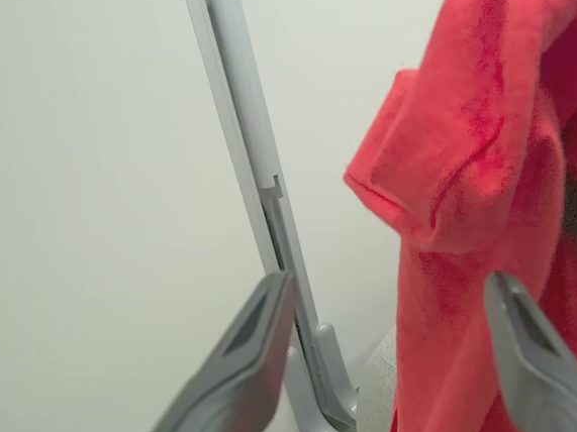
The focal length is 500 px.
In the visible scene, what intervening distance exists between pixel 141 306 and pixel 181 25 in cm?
34.3

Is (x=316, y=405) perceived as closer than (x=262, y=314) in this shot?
No

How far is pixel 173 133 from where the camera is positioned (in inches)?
25.77

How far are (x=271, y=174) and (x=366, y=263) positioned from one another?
260mm

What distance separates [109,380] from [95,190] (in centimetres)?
21.9

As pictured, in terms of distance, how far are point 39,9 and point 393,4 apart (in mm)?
561

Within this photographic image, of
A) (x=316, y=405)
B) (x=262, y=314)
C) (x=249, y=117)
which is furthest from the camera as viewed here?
(x=316, y=405)

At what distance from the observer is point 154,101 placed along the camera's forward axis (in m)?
0.639

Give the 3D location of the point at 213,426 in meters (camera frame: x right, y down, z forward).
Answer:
(-0.011, 0.031, 0.074)

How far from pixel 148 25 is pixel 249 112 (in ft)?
0.523

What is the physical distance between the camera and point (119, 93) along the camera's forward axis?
614mm

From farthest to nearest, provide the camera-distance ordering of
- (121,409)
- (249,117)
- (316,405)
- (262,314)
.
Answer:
(316,405), (249,117), (121,409), (262,314)

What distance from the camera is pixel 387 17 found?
875 millimetres

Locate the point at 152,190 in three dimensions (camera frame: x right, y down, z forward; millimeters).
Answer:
(-157, -29, 642)

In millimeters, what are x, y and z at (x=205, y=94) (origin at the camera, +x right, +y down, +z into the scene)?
(-100, -154, 680)

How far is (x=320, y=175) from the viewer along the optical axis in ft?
2.642

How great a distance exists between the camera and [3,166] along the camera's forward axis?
21.65 inches

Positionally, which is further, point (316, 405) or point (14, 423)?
point (316, 405)

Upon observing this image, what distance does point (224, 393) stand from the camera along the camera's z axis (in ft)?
0.259

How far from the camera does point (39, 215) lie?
571 millimetres

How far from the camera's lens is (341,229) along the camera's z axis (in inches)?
33.21

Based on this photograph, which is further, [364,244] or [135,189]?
[364,244]

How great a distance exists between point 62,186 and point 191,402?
55.3cm
